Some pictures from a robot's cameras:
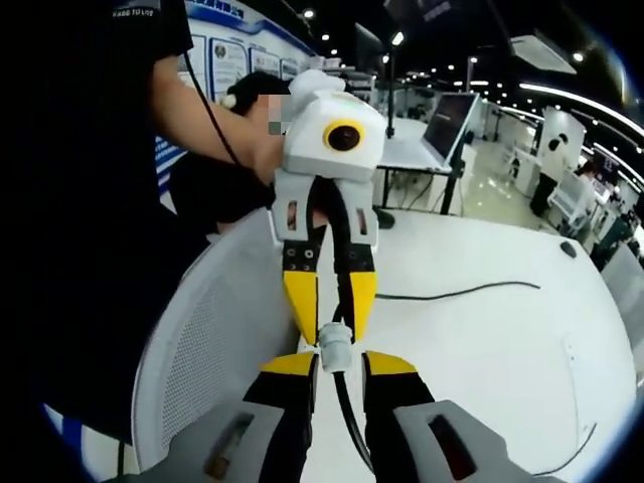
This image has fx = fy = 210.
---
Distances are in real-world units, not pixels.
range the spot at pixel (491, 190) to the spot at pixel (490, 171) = 41 inches.
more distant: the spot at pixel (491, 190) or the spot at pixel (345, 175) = The spot at pixel (491, 190).
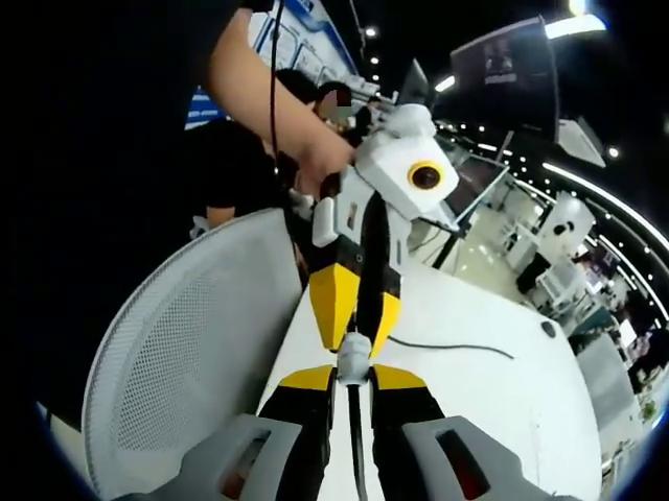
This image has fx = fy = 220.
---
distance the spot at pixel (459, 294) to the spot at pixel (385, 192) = 21 inches.
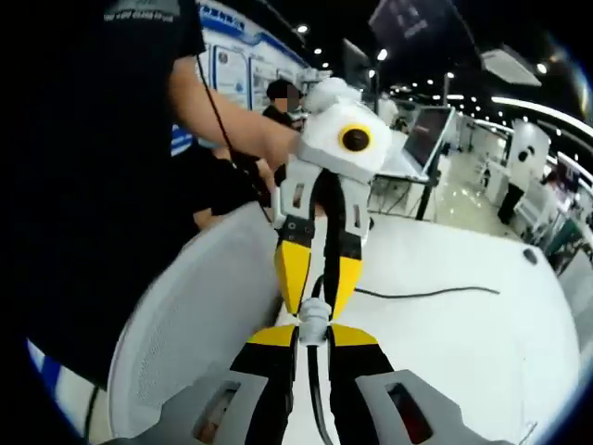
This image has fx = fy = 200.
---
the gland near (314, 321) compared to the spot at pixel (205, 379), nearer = The spot at pixel (205, 379).
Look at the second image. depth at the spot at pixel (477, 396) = 12 inches.
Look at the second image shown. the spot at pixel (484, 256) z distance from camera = 122 inches.
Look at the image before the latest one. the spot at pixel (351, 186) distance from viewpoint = 6 inches.
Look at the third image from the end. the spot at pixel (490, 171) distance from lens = 124 inches.
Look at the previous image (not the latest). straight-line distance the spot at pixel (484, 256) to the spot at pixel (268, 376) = 146 inches.
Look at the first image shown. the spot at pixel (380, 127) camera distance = 5 inches.
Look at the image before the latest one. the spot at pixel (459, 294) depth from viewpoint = 23 inches.
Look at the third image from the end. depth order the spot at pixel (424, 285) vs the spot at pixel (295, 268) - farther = The spot at pixel (424, 285).
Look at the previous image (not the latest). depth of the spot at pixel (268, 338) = 12 inches.
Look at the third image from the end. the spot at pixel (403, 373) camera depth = 3 inches.
